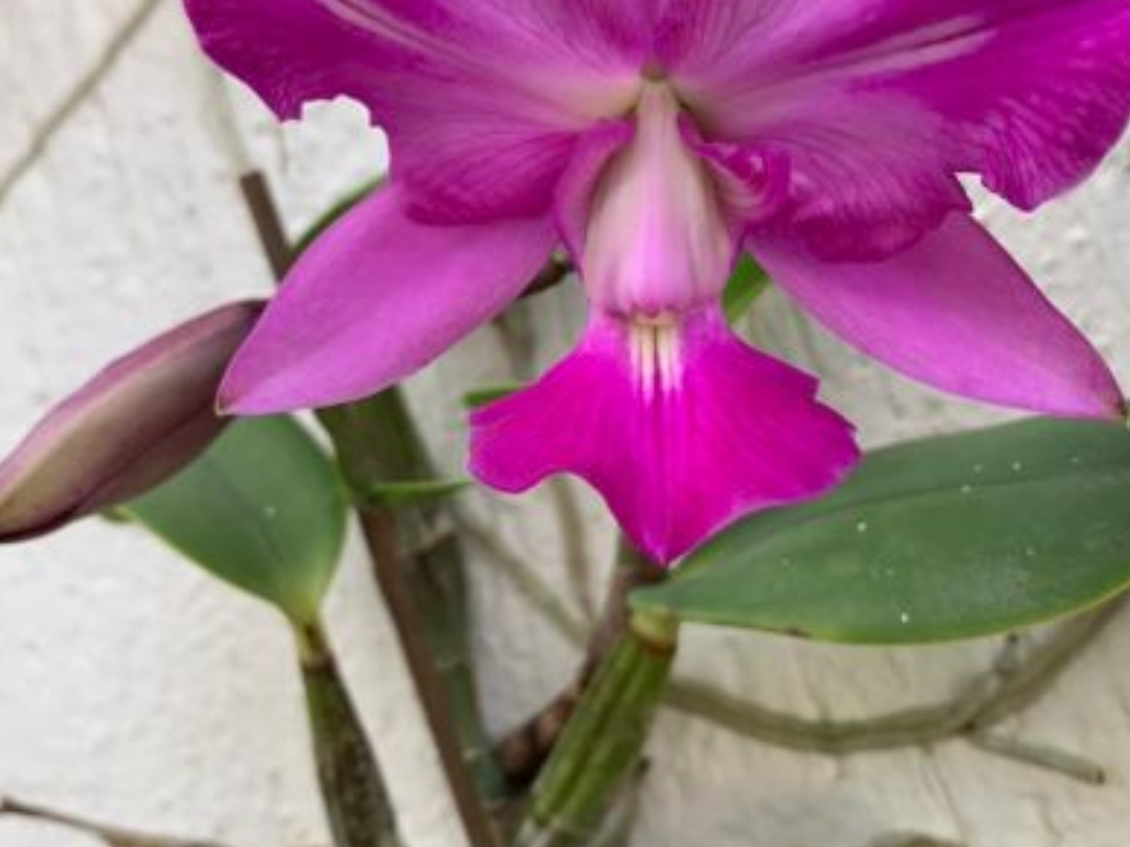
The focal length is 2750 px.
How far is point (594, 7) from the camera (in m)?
0.354
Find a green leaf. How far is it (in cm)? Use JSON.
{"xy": [962, 535], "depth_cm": 41.0}
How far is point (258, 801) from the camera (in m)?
0.541
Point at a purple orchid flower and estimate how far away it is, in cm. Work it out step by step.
Location: (670, 94)
Edges: (188, 7), (1090, 165)
Apparent span = sqrt((1090 - 188)^2 + (165 - 7)^2) = 916 px
Physical span ≈ 11.9 cm
Depth = focal length * physical span / apparent span = 2750 * 11.9 / 916 = 35.7 cm
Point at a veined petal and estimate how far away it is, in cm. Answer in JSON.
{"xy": [935, 33], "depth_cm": 34.6}
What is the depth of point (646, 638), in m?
0.452
